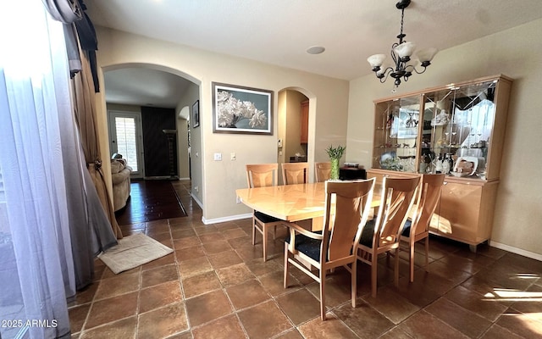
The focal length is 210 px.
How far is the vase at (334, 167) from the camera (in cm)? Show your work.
Edge pixels: (335, 158), (334, 179)
Actual size ≈ 25.9 cm
Size in the image = √((335 - 334)² + (179 - 158)²) = 21 px
Distance from the camera = focal length · actual size / size in the image = 210 · 25.9 / 21 = 259.0 cm
